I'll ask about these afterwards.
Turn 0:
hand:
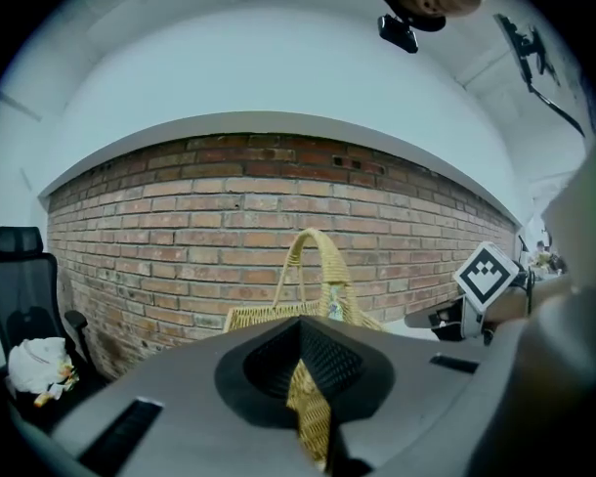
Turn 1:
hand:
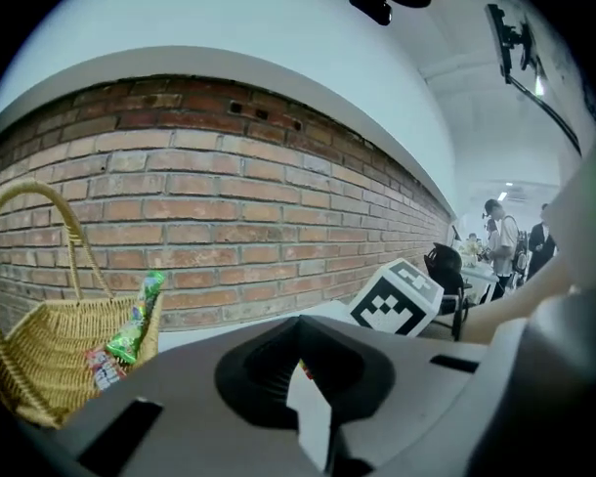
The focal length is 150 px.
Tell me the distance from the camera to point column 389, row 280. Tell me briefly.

116 millimetres, roughly.

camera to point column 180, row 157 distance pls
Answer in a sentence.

I'd say 276 millimetres.

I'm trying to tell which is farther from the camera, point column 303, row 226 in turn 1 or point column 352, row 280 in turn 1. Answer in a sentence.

Point column 352, row 280 in turn 1 sits farther back.

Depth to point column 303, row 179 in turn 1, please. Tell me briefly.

About 449 millimetres.

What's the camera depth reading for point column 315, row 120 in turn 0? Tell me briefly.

Looks like 363 millimetres.

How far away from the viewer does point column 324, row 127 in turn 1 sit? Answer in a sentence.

It's roughly 462 millimetres from the lens.

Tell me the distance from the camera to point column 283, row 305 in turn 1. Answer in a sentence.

Point column 283, row 305 in turn 1 sits about 468 millimetres away.

